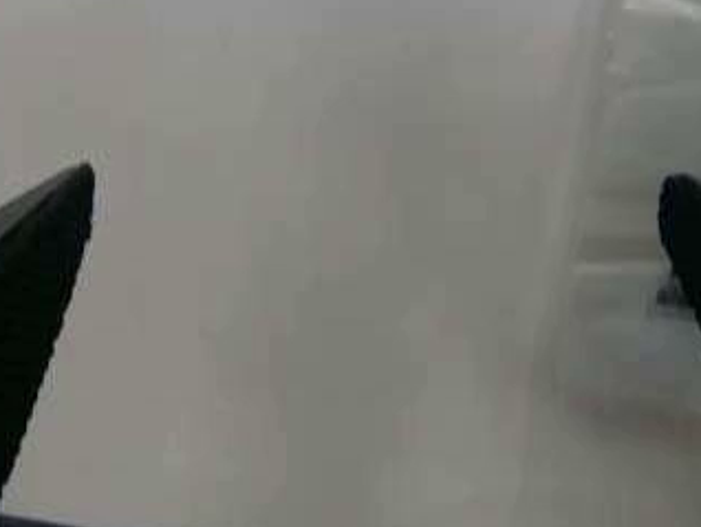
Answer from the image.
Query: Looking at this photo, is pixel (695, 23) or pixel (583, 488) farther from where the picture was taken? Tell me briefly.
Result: Pixel (583, 488) is farther.
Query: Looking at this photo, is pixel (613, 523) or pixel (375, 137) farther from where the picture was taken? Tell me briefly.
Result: Pixel (613, 523) is farther.
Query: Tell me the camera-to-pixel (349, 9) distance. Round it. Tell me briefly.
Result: It's roughly 0.46 m from the lens.
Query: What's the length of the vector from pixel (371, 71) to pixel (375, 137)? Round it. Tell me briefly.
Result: About 0.03 m apart.
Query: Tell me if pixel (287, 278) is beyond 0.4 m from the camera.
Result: Yes.
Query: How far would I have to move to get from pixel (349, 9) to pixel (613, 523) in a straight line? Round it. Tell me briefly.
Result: Somewhere around 0.36 m.
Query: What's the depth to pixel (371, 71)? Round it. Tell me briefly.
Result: It's 0.47 m away.
